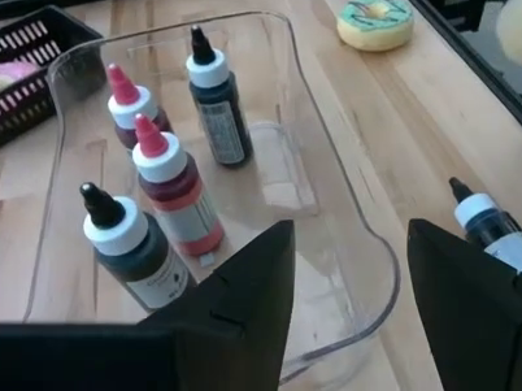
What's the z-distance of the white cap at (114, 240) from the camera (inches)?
8.1
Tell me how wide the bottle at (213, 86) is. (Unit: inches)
1.2
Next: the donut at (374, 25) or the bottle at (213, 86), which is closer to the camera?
bottle
